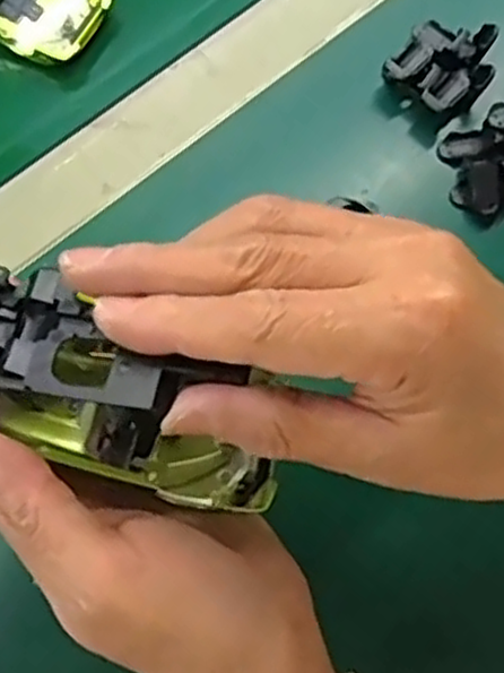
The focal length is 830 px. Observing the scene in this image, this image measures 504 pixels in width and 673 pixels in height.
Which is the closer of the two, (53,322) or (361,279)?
(361,279)

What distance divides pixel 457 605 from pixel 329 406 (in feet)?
0.89

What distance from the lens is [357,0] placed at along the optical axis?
40.9cm

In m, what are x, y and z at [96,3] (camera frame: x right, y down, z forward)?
(-0.078, -0.166, 0.402)

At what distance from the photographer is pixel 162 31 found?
1.379 feet

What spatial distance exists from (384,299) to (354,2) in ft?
0.84

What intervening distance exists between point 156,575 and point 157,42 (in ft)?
0.93

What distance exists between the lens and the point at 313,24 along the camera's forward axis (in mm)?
400

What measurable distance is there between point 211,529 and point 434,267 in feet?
0.39

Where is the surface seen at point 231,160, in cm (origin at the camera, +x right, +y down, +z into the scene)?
(-1.0, -8.4, 38.7)

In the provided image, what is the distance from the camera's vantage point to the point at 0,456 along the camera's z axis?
238 mm

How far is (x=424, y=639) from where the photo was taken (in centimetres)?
44.9

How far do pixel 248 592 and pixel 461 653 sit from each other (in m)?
0.24

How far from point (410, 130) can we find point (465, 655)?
27.1 centimetres

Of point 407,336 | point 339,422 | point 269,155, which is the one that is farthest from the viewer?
point 269,155

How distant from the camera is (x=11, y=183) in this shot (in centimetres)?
39.0

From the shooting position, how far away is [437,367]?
0.676 feet

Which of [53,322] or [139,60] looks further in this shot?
[139,60]

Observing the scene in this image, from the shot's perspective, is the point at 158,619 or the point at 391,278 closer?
the point at 391,278

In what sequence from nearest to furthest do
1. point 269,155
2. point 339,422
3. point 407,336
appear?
point 407,336
point 339,422
point 269,155

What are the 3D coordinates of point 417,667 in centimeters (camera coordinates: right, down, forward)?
(8.6, 17.1, 44.4)

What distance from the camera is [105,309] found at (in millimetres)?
222

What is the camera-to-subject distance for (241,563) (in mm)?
262
